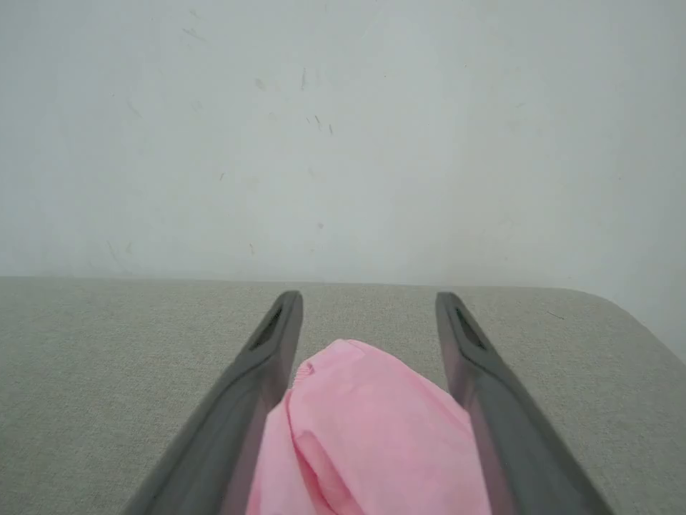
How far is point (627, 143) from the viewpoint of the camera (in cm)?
47.0

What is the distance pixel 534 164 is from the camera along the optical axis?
0.504 m

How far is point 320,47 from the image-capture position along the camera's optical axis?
0.474 metres

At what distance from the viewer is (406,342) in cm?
36.3

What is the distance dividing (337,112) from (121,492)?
475 millimetres

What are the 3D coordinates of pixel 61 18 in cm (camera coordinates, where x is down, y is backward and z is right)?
(-33.4, -49.9, -39.5)

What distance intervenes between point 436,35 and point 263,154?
0.296 metres

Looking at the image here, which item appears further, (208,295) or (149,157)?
(149,157)

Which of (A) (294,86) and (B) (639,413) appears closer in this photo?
(B) (639,413)

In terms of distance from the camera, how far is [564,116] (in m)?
0.467

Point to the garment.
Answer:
(366, 435)

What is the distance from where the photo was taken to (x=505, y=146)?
0.497m

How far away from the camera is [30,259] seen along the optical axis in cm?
71.1

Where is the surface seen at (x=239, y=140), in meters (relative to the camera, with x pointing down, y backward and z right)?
(-0.177, -0.547, -0.156)

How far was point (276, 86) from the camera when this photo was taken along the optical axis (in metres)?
0.504

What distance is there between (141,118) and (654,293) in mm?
900

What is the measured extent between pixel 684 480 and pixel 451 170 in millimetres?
428

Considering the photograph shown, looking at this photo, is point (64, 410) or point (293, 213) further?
point (293, 213)
